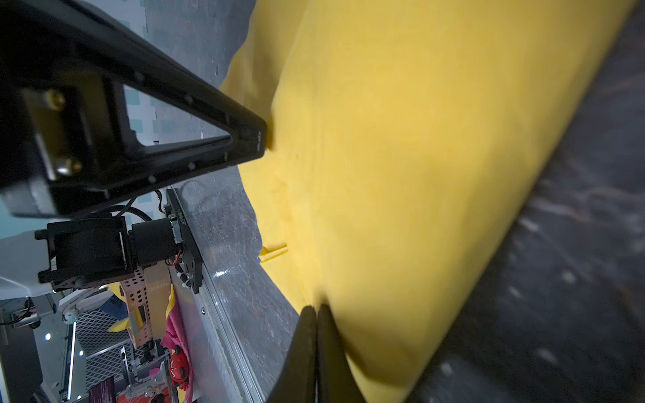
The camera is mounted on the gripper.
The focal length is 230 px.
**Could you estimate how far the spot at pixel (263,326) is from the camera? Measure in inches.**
About 6.6 inches from the camera.

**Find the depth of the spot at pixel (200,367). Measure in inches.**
Approximately 17.4 inches.

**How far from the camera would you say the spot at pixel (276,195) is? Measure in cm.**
10.7 centimeters.

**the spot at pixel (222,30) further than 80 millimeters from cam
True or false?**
True.

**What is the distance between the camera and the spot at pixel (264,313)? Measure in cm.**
Maybe 16.2 centimeters.

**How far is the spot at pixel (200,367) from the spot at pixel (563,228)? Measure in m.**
0.578 meters

